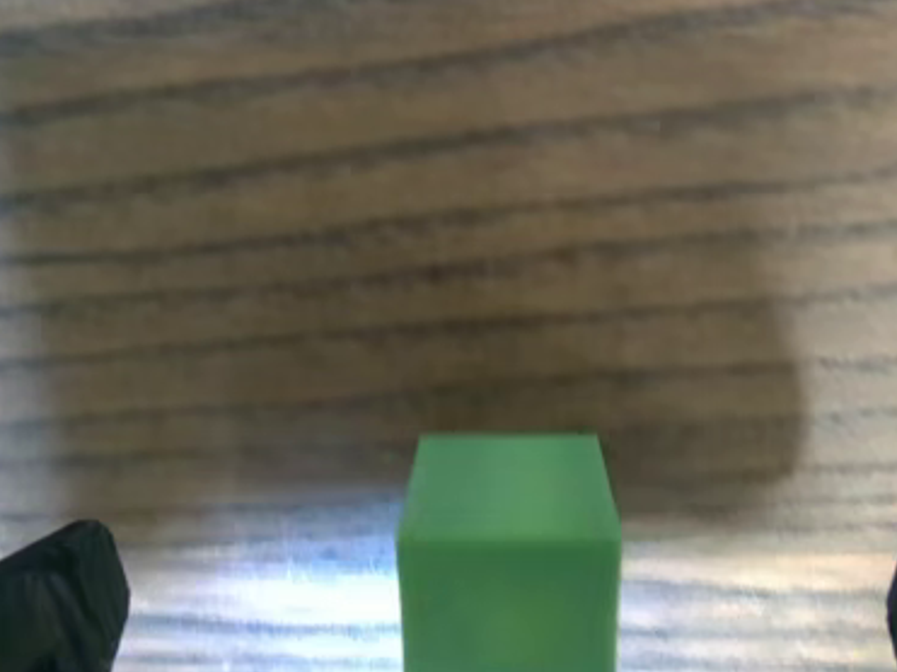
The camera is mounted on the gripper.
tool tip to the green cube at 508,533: 0.5 cm
